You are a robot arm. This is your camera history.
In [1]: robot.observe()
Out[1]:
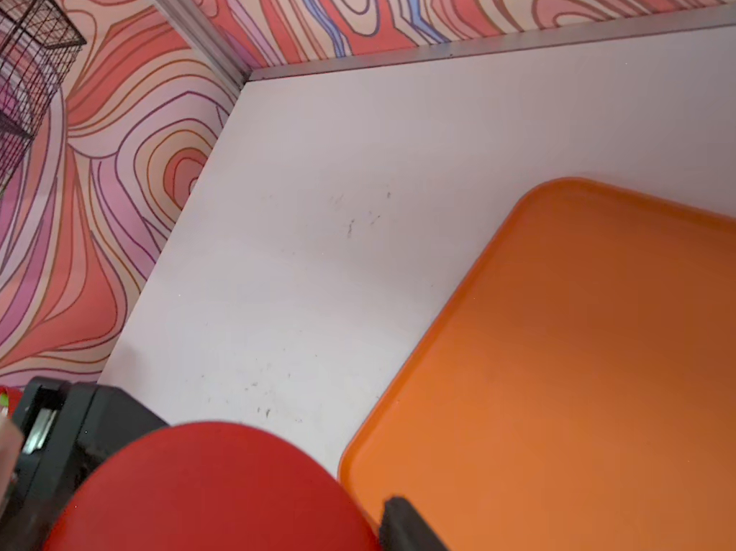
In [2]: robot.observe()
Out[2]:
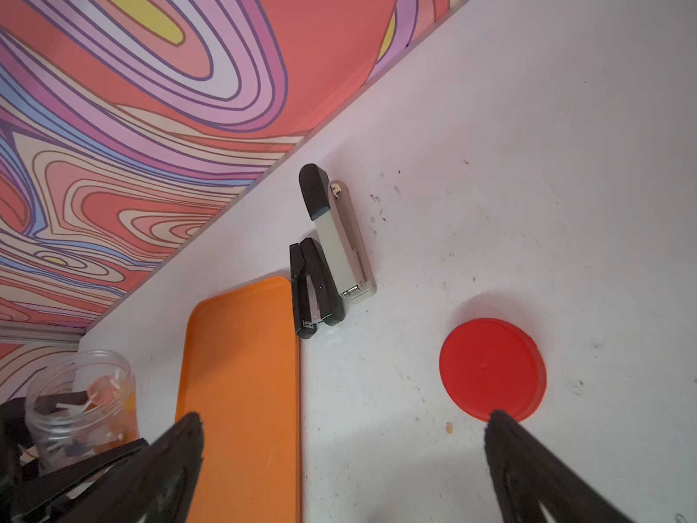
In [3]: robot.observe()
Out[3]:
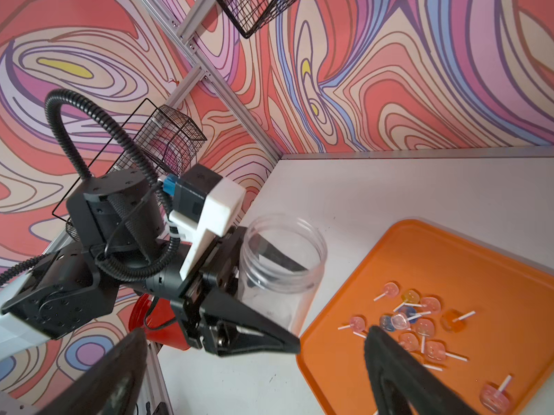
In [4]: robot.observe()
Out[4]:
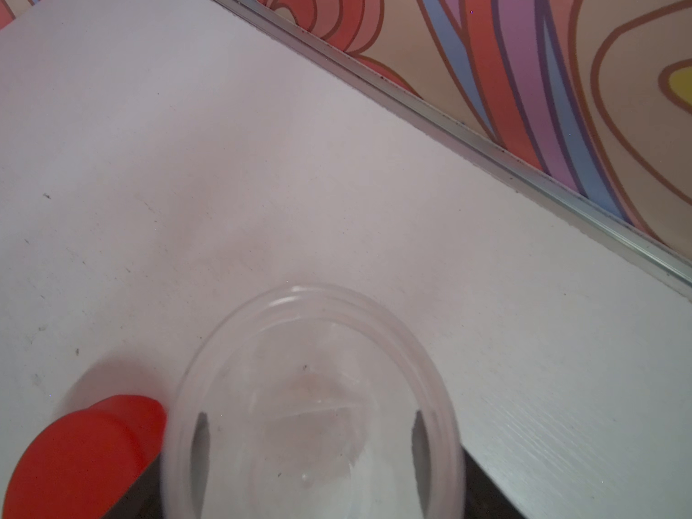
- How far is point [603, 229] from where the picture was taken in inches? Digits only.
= 8.5
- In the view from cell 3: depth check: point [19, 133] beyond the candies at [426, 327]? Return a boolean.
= True
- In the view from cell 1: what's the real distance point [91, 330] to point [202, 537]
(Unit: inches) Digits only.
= 29.1
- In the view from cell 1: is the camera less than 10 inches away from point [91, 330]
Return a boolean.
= False
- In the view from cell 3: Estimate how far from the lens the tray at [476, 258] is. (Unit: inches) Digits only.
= 14.0
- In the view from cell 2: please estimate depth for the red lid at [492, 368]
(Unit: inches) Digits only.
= 8.4
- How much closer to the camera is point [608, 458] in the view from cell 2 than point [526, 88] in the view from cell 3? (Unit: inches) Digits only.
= 6.8
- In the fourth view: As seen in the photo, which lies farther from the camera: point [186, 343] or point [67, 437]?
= point [186, 343]
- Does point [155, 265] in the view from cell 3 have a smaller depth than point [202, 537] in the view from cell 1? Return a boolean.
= False
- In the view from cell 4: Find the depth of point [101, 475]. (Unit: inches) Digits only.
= 5.2
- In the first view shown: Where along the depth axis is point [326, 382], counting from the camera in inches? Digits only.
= 19.1
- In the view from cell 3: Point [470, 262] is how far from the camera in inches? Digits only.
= 14.0
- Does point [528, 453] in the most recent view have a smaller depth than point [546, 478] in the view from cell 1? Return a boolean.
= True
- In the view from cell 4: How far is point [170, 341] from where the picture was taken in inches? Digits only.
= 6.9
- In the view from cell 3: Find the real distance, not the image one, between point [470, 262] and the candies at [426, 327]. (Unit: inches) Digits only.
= 4.2
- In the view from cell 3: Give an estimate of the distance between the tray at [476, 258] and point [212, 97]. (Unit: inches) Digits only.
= 29.2
